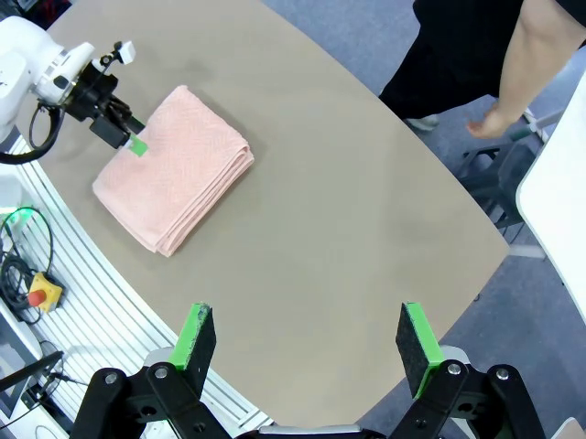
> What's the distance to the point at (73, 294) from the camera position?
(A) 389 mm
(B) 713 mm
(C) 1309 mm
B
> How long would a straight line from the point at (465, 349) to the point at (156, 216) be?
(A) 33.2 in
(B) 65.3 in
B
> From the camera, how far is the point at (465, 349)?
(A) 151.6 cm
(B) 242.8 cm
A
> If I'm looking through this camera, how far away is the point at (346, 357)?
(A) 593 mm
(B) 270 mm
A
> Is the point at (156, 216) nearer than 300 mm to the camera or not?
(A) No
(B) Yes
A
